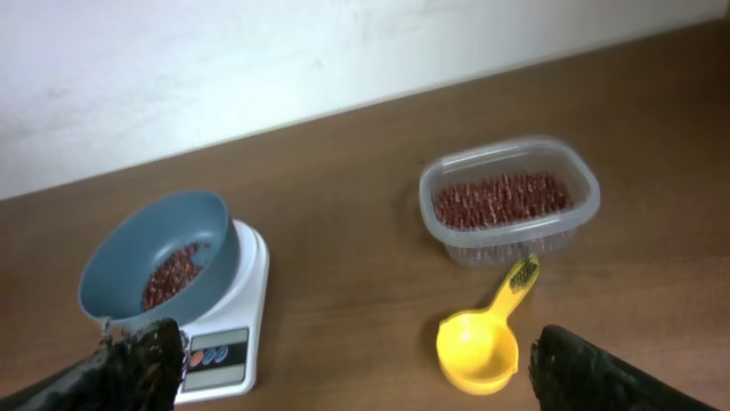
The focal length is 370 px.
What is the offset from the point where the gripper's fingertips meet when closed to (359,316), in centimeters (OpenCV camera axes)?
(-0.2, 8.2, 29.1)

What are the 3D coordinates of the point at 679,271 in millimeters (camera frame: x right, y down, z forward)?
(291, 61, 336)

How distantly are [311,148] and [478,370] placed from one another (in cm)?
43.2

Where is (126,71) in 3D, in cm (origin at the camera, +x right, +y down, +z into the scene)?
(-39.6, -22.4, 61.7)

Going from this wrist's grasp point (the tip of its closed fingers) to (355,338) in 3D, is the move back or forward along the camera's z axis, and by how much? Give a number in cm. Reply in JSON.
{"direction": "forward", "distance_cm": 27.5}

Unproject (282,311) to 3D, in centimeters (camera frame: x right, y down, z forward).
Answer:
(-8.9, 11.9, 41.5)

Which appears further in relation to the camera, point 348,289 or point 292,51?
point 292,51

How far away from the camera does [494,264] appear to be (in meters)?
0.39

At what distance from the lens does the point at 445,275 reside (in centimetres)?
39.4

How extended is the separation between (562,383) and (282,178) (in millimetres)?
539

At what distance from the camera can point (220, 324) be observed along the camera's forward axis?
39.5 cm

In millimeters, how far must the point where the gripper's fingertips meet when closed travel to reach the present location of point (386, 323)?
293

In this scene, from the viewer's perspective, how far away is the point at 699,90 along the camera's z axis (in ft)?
1.61

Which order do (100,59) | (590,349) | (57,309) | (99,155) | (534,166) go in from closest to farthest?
(590,349), (534,166), (57,309), (100,59), (99,155)

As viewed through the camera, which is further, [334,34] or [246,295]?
[334,34]

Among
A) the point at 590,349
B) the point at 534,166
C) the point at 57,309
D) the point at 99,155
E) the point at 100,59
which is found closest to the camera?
the point at 590,349

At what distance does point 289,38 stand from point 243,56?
0.08 m

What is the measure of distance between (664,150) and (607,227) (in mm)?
146

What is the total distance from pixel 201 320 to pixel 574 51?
2.292ft

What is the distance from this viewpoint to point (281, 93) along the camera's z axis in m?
0.66

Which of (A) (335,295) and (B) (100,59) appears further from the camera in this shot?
(B) (100,59)

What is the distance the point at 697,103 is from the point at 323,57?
0.53m

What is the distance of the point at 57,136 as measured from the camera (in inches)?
27.39

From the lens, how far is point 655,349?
0.30m

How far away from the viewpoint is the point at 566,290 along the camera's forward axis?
0.35 metres

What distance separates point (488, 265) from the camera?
384 mm

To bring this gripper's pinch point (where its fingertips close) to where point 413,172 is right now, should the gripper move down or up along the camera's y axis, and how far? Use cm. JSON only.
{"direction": "up", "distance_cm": 7.9}
